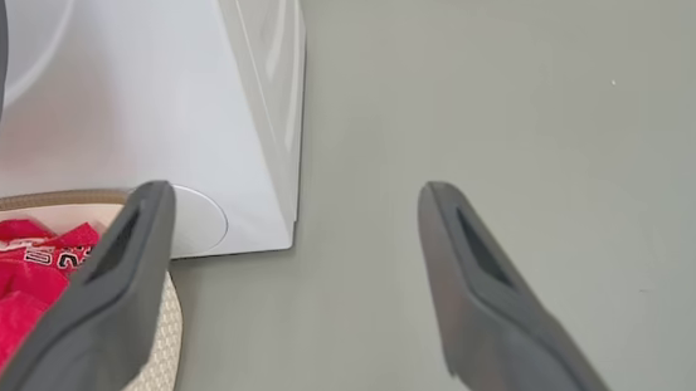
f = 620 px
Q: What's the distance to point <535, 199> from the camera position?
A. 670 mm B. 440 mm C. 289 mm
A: A.
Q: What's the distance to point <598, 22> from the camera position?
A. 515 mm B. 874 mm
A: B.
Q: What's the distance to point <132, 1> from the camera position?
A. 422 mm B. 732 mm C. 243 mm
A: A.
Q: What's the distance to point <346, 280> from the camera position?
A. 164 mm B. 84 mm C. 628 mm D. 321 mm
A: C.
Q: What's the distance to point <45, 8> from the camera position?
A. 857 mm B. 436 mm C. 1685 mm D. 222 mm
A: B.
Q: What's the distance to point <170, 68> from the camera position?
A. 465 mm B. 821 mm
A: A.
